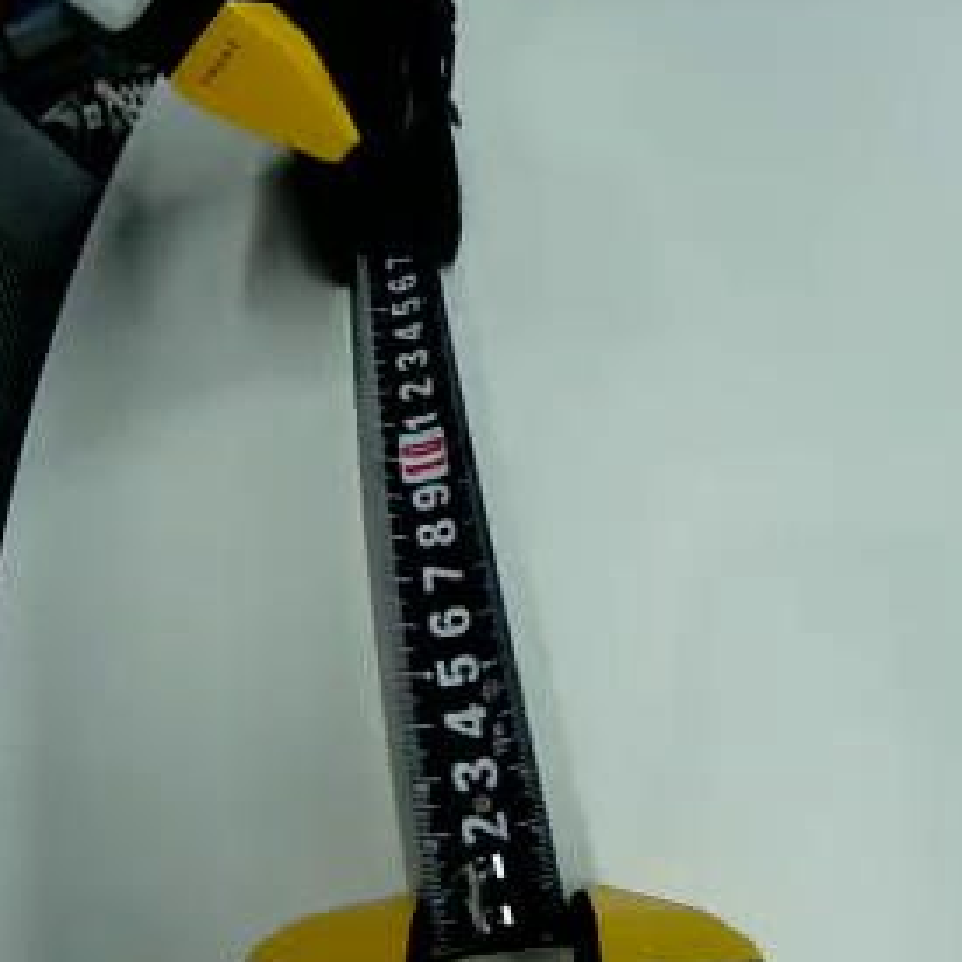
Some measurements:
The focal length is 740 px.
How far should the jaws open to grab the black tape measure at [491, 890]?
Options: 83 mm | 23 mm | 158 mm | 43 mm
23 mm
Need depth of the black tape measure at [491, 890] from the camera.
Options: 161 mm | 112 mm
112 mm
